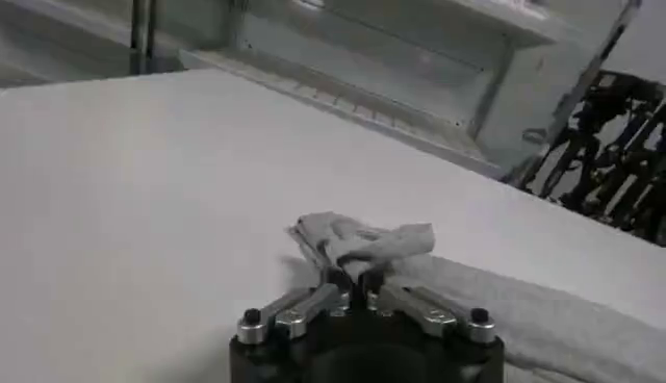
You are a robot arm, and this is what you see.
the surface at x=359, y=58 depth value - 1.20 m
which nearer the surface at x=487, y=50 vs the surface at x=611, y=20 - The surface at x=611, y=20
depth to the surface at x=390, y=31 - 1.15 m
